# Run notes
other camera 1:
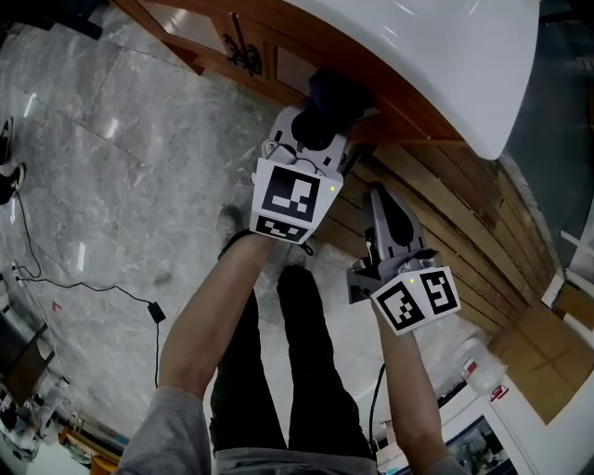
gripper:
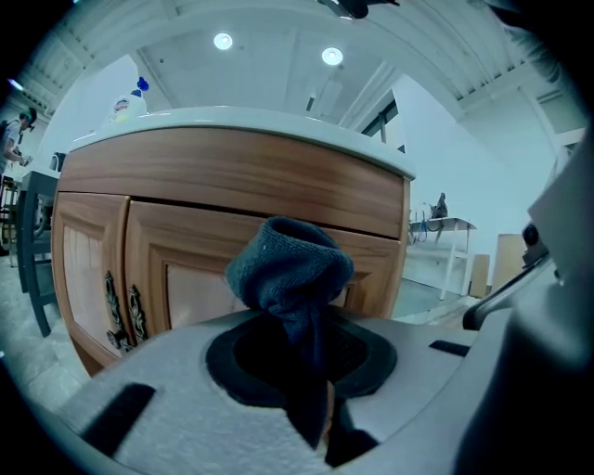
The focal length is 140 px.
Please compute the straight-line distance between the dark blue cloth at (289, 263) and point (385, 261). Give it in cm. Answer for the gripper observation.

Approximately 10.5 centimeters.

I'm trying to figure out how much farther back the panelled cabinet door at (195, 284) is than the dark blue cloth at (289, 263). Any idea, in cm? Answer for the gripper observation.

Something like 2.7 centimeters.

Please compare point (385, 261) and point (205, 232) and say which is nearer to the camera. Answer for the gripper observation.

I'd say point (205, 232).

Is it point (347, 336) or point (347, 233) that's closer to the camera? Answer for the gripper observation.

Point (347, 336) sits closer.

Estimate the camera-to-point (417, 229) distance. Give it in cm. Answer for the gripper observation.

134.2 centimeters or so.

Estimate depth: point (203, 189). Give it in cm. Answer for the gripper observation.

It's roughly 9.6 centimeters from the lens.

